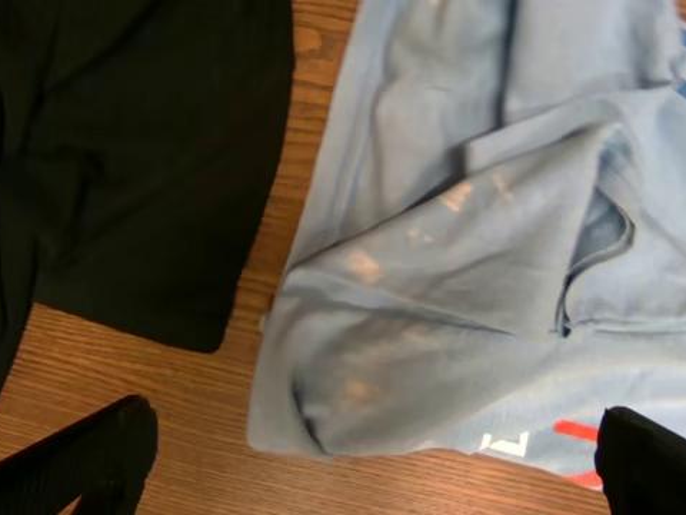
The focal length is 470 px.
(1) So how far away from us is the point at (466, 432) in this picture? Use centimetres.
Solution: 22.6 cm
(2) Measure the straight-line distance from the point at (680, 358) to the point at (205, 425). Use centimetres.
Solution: 25.3 cm
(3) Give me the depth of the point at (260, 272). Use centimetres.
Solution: 24.9 cm
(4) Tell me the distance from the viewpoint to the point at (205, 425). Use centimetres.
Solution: 26.7 cm
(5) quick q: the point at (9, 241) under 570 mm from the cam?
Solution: yes
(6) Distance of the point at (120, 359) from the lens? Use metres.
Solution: 0.268 m
